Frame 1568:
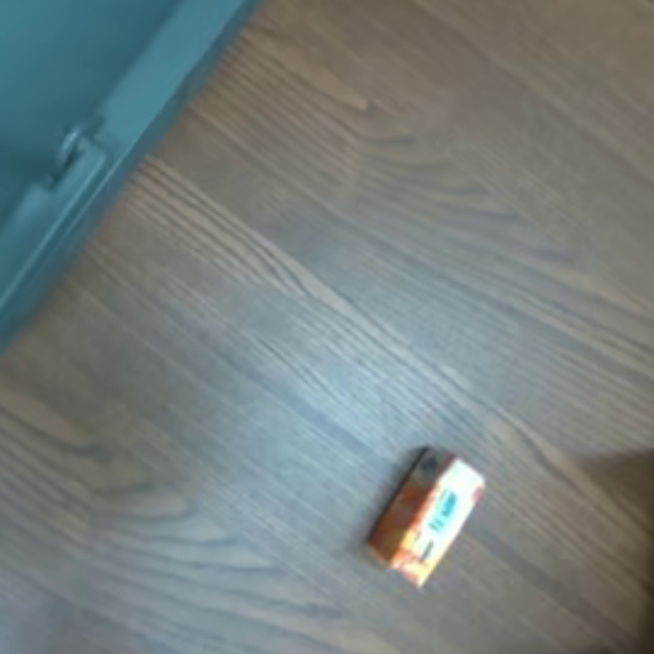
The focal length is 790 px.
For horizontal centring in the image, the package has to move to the left.
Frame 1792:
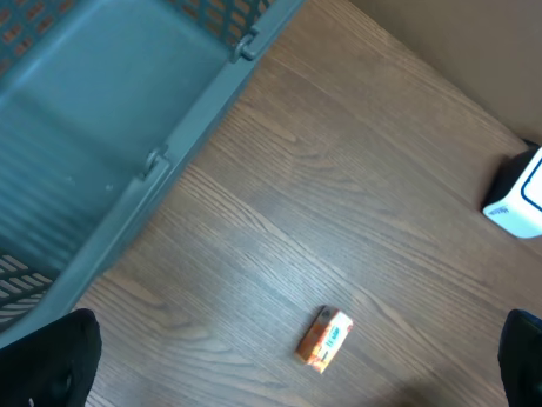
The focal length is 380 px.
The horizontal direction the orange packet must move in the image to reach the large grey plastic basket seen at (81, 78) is left.
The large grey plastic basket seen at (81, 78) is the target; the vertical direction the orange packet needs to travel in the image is up.
